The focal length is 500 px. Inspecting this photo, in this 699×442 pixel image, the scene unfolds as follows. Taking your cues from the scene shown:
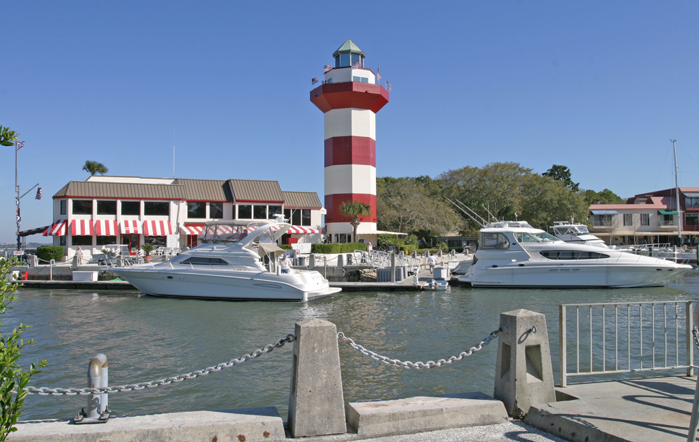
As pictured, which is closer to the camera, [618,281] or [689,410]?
[689,410]

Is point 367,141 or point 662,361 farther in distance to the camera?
point 367,141

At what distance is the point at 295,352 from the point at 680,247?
176 feet

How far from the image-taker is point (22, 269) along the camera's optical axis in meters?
29.2

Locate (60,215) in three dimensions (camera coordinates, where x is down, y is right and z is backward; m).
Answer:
(-0.39, -21.99, -37.75)

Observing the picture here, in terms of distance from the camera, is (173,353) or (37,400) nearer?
(37,400)

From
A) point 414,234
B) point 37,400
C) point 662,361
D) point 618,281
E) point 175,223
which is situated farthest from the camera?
point 414,234

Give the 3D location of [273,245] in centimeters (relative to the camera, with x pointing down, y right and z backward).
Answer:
(117, -357, -2328)

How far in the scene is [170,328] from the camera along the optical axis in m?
15.9

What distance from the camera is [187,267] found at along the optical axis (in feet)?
74.1

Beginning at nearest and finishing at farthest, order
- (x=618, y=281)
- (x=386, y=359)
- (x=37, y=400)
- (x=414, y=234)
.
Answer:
(x=386, y=359) < (x=37, y=400) < (x=618, y=281) < (x=414, y=234)

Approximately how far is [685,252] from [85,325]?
122 ft

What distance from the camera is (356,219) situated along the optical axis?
40.8 m

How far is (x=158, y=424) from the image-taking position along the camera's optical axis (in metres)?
4.66

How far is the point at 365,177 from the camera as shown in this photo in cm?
4253

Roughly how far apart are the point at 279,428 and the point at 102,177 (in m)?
41.4

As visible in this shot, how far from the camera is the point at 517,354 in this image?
5.25m

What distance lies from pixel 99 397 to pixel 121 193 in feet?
123

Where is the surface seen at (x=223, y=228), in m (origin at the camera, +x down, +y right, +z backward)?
(0.34, -5.92, -23.33)

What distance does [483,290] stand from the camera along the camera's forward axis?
1008 inches

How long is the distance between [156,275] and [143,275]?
2.41 feet

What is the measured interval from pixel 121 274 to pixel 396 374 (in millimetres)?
18297

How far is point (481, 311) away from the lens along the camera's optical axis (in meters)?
18.8
